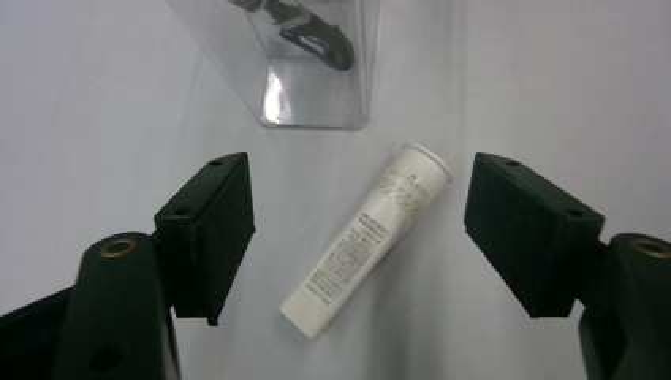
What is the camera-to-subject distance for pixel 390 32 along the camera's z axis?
18.9cm

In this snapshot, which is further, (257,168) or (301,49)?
(257,168)

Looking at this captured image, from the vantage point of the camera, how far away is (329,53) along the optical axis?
0.12 metres

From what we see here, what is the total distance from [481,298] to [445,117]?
0.285 ft

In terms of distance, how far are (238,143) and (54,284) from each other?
4.72 inches

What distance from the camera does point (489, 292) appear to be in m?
0.15

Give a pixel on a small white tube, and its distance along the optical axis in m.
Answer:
[367,238], 0.139 m

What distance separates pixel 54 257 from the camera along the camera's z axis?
181mm

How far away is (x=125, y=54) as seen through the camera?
0.693 ft

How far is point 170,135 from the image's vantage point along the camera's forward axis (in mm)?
191

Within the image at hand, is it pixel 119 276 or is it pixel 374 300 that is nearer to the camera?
pixel 119 276

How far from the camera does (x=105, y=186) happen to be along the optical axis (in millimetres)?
189

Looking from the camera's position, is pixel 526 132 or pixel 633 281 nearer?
pixel 633 281

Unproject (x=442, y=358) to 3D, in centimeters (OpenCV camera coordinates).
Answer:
(4.5, 7.1, 14.4)

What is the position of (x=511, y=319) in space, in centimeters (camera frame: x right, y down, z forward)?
(7.4, 5.4, 14.4)

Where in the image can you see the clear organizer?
(317,87)

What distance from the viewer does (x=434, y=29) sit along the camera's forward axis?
186mm

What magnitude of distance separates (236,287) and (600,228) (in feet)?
0.47

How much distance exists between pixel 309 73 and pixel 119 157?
12.9cm
